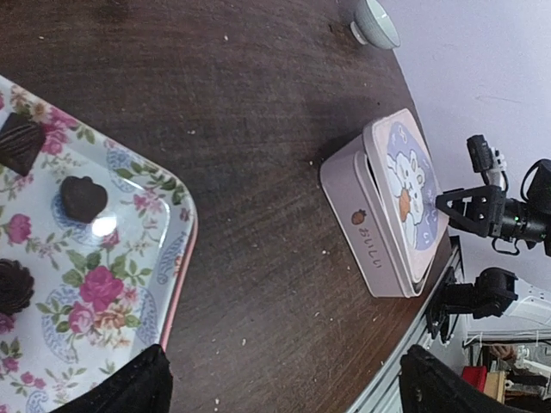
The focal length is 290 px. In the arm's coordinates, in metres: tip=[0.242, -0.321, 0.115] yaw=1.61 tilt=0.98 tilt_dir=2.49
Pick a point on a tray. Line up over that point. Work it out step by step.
Tray: at (109, 274)
Going straight down, the gripper lands at: (171, 328)
Error right in the image ≈ -0.044 m
Error up in the image ≈ 0.031 m
Image right, in the arm's axes = (cos(yaw), sin(yaw)) = (cos(1.61), sin(1.61)) = (-0.039, 0.999)
Image up, in the arm's axes = (-sin(yaw), cos(yaw)) = (-0.999, -0.039)
Move = error right × image right + error up × image up = -0.044 × (-0.039, 0.999) + 0.031 × (-0.999, -0.039) = (-0.029, -0.045) m
New position = tip + move = (0.242, -0.321) + (-0.029, -0.045) = (0.213, -0.366) m
Length of the move = √((-0.029)² + (-0.045)²) = 0.054 m
Lined up to begin with (within 0.02 m)? 0.054 ≥ 0.02, so no
